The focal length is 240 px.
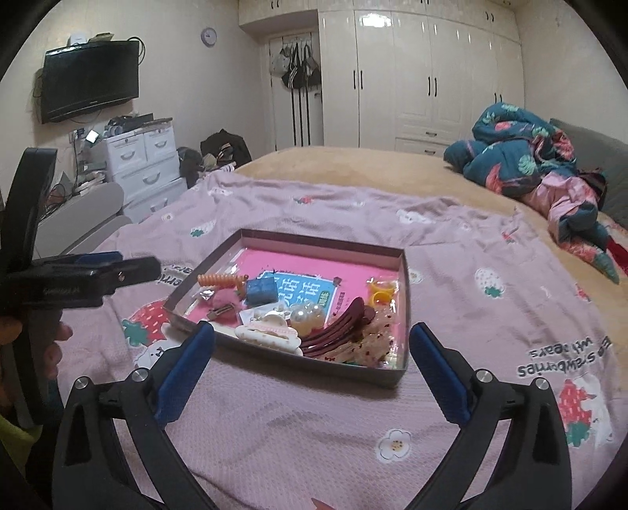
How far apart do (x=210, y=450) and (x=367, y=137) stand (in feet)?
9.031

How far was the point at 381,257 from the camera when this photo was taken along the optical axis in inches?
15.45

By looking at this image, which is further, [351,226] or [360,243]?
[351,226]

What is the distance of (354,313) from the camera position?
25.8 cm

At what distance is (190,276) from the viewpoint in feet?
1.073

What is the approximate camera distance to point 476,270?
0.352 metres

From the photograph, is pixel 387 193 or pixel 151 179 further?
pixel 151 179

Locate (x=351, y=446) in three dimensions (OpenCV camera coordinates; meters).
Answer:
(0.035, 0.169, 0.165)

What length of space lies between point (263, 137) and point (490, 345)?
357.6 centimetres

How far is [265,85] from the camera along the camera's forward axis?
9.006ft

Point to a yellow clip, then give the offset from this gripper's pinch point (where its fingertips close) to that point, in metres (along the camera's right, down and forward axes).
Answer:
[381,292], offset (0.094, 0.012, 0.190)

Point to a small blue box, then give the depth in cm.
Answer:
[261,291], 31.8 cm

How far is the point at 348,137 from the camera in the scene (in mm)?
2417

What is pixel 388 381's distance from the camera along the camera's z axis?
21.2 cm

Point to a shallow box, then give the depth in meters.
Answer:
[322, 240], 0.414 meters

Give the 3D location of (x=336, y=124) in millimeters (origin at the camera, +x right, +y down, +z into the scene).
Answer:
(267, -1472, 2367)

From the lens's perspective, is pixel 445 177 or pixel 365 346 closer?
pixel 365 346

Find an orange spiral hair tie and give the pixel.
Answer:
(220,281)

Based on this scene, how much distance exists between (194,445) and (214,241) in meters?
0.372

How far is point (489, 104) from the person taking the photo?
1.660 metres

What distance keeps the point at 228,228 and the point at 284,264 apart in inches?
7.05
